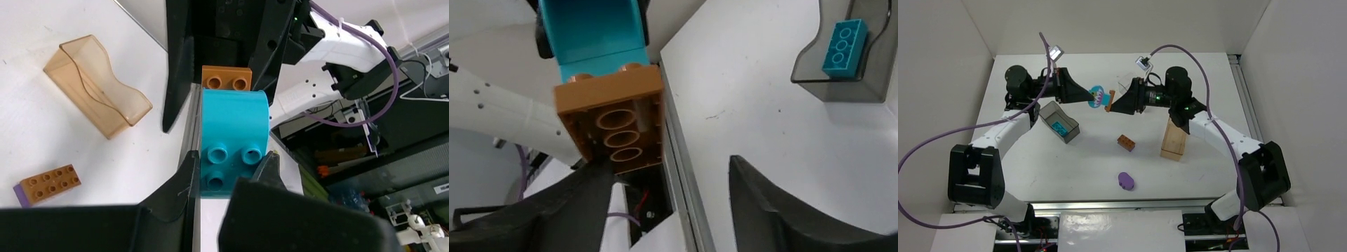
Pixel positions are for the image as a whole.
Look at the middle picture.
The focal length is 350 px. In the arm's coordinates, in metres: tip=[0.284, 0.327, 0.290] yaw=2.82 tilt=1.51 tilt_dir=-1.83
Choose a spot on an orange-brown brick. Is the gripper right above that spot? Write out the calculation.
Orange-brown brick: at (613, 124)
Going straight down, the gripper lands at: (669, 161)
Error right in the image ≈ 0.016 m, ignoring height (the point only appears left of the landing spot because of the viewpoint)
Error up in the image ≈ -0.006 m, ignoring height (the point only appears above the landing spot because of the viewpoint)
Image right, in the arm's axes = (cos(yaw), sin(yaw)) = (cos(2.82), sin(2.82)) = (-0.949, 0.316)
Image up, in the arm's axes = (-sin(yaw), cos(yaw)) = (-0.316, -0.949)
Move = error right · image right + error up · image up = 0.016 · (-0.949, 0.316) + (-0.006) · (-0.316, -0.949) = (-0.013, 0.011) m
Target = tip + move = (0.284, 0.327) + (-0.013, 0.011) = (0.271, 0.338) m
Length of the move = √((-0.013)² + 0.011²) = 0.017 m
Lined up (within 0.02 m)? 0.017 < 0.02, so yes
